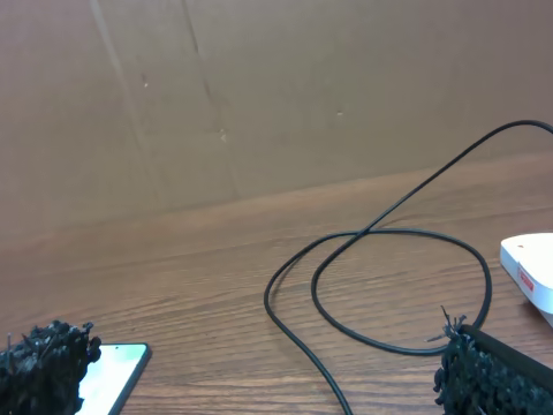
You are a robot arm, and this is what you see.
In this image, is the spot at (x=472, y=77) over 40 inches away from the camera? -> no
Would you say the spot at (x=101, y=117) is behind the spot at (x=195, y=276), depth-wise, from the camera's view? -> yes
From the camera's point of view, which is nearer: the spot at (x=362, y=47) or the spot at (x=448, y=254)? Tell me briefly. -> the spot at (x=448, y=254)
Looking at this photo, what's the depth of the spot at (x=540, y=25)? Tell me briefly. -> 19.6 inches, roughly.
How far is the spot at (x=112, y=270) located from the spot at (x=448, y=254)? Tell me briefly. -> Close to 17.4 inches.
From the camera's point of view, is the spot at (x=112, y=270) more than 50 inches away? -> no
